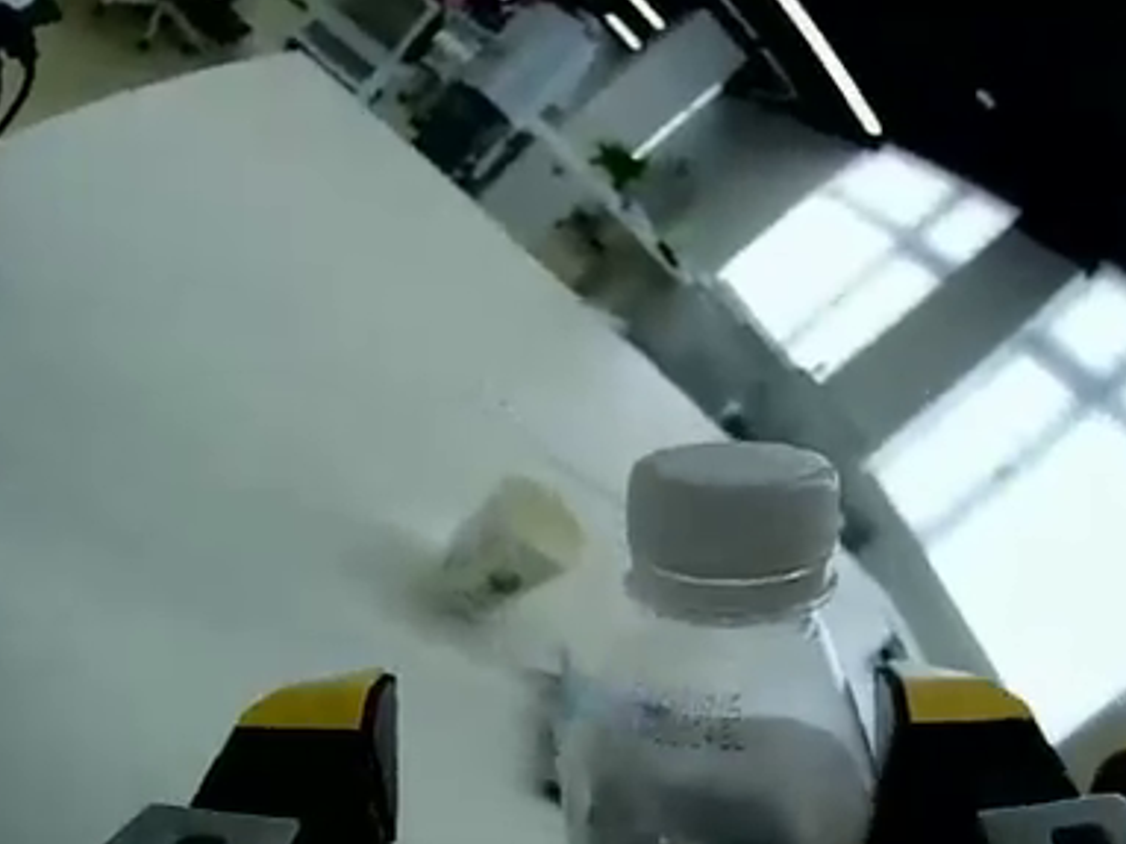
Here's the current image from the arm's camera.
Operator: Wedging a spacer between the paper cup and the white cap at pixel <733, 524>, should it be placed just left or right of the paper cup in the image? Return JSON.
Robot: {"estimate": "right"}
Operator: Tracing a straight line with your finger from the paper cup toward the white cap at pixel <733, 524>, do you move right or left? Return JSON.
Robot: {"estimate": "right"}
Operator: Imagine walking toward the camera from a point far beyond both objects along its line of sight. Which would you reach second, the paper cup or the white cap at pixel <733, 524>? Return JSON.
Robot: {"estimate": "the white cap"}
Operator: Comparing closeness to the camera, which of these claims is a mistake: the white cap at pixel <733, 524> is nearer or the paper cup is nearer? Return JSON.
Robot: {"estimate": "the paper cup is nearer"}
